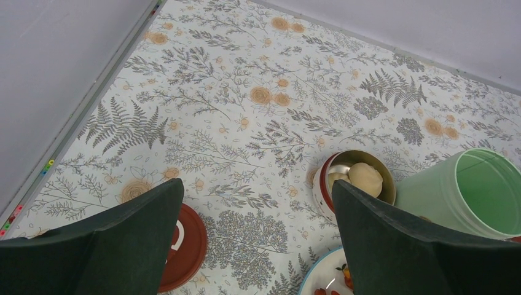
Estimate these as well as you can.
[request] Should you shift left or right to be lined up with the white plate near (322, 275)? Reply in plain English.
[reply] Right, judging by the image.
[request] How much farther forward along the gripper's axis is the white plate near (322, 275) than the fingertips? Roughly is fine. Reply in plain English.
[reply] Looks like 20 mm.
